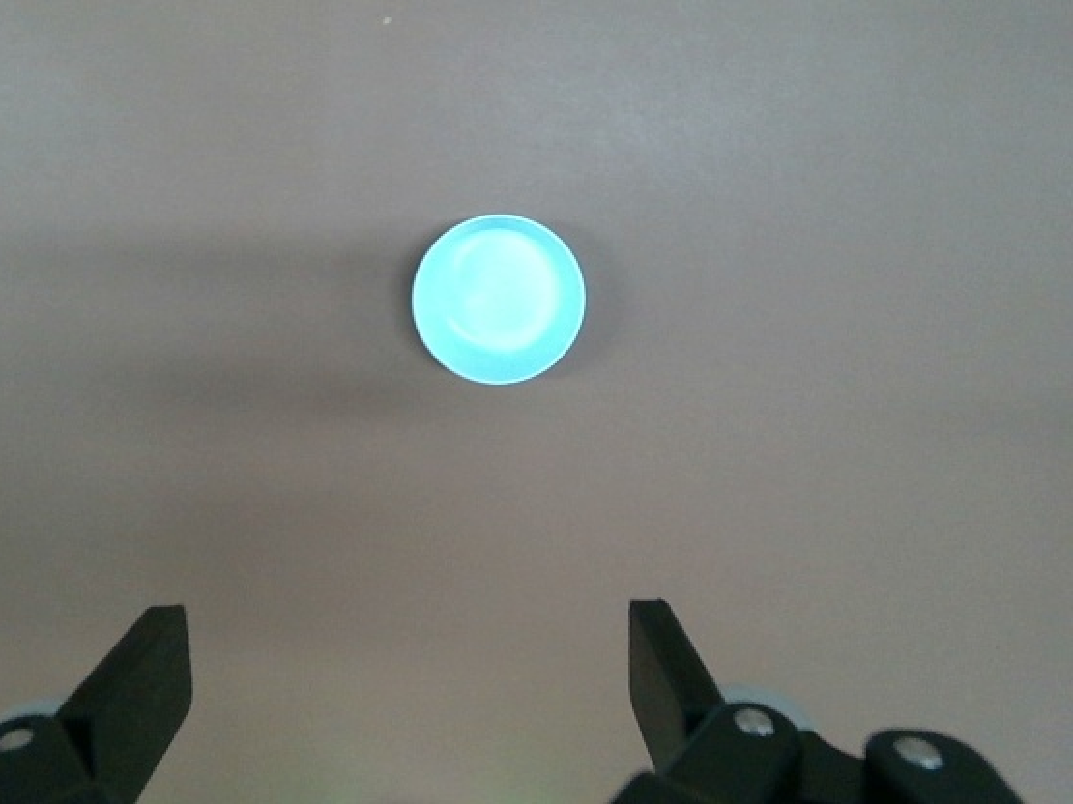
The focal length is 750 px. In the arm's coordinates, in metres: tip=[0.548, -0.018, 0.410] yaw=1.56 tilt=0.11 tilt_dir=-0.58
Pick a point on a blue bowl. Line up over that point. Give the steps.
Blue bowl: pixel (499, 296)
Spot straight below the gripper: (471, 310)
Error right in the picture: about 0.021 m
Error up in the picture: about 0.011 m
Picture right, in the arm's axes = (cos(yaw), sin(yaw)) = (cos(1.56), sin(1.56)) = (0.011, 1.000)
Picture up, in the arm's axes = (-sin(yaw), cos(yaw)) = (-1.000, 0.011)
Move = error right * picture right + error up * picture up = 0.021 * (0.011, 1.000) + 0.011 * (-1.000, 0.011) = (-0.011, 0.021) m
Target = tip + move = (0.548, -0.018) + (-0.011, 0.021) = (0.537, 0.003) m
Length of the move = sqrt((-0.011)^2 + 0.021^2) = 0.024 m
Lined up already (within 0.02 m)? 0.024 >= 0.02, so no
